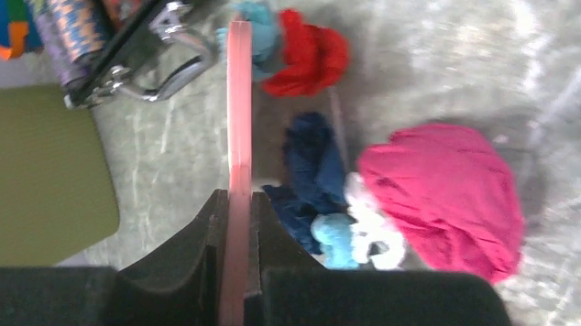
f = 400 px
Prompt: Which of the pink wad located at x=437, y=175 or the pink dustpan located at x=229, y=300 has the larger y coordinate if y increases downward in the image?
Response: the pink dustpan

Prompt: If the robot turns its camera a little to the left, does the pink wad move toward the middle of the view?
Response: no

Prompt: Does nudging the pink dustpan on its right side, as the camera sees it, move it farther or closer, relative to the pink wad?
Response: farther

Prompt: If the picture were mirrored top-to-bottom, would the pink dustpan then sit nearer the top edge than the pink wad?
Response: yes

